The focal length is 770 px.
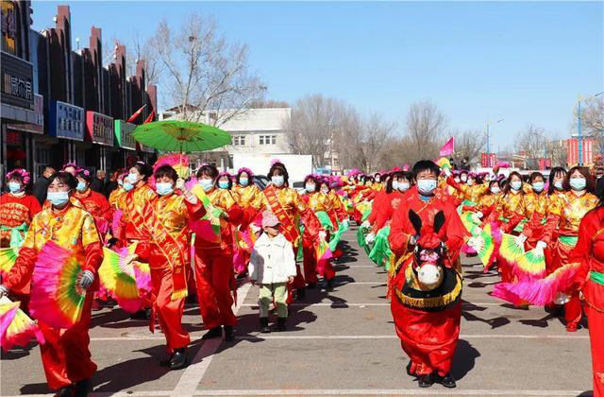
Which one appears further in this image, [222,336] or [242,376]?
[222,336]

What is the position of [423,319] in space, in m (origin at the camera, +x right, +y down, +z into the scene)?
(1.02, 1.01, 6.48)

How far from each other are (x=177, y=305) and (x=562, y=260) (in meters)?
4.62

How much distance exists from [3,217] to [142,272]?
2719mm

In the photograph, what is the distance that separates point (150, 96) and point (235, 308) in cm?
3895

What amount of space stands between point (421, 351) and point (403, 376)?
0.51 meters

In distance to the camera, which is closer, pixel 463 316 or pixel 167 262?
pixel 167 262

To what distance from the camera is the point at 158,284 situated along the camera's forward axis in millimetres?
7258

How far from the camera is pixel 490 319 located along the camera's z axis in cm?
970

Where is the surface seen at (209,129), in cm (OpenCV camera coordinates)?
(-104, -77, 867)

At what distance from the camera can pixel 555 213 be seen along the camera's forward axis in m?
9.36

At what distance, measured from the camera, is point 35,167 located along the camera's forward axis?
25688 millimetres

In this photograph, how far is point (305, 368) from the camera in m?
7.16

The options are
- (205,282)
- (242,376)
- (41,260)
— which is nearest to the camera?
(41,260)

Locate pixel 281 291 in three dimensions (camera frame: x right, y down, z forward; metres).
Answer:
(-0.24, 1.08, 9.03)

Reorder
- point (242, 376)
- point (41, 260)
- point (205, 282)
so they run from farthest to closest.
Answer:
point (205, 282), point (242, 376), point (41, 260)

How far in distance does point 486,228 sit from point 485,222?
179 centimetres

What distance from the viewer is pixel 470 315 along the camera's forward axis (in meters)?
10.0

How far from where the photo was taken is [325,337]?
28.1 feet

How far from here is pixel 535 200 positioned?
11.8 metres

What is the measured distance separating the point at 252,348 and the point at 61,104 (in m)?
20.7

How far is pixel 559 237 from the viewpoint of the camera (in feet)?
30.3

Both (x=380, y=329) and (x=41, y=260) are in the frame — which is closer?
(x=41, y=260)
